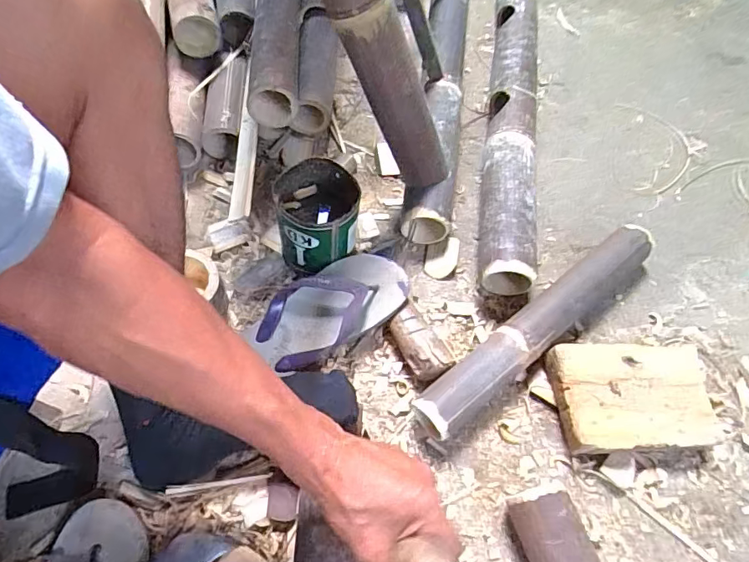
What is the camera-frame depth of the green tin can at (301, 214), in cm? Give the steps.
Edge pixels: (315, 157), (315, 273)
Physical size parallel to the image plane: about 14.8 cm
Size in the image = 273 - 157 = 116 px
Focal length: about 470 px
Distance = focal length * physical size / size in the image = 470 * 14.8 / 116 = 60.0 cm
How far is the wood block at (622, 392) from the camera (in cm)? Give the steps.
Edge pixels: (556, 400), (706, 389)
Physical size parallel to the image plane: about 17.0 cm
Size in the image = sqrt((706 - 556)^2 + (400 - 389)^2) = 150 px
Distance = focal length * physical size / size in the image = 470 * 17.0 / 150 = 53.3 cm
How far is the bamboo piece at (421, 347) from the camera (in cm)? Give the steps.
Edge pixels: (394, 315), (441, 374)
Physical size parallel to the image plane: about 9.0 cm
Size in the image = sqrt((441 - 394)^2 + (374 - 315)^2) = 75 px
Distance = focal length * physical size / size in the image = 470 * 9.0 / 75 = 56.4 cm
